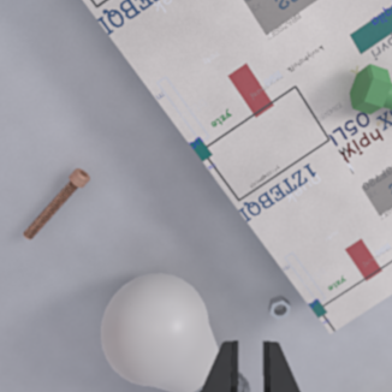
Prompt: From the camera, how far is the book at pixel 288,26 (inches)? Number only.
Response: 6.7

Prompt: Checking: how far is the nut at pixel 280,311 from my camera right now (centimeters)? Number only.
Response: 24.4

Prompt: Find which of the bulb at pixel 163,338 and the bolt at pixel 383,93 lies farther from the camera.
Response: bulb

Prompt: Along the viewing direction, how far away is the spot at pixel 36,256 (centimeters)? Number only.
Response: 23.2

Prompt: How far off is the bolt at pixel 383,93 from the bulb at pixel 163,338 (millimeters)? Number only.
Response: 127

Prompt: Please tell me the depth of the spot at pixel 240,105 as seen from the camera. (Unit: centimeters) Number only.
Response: 18.0

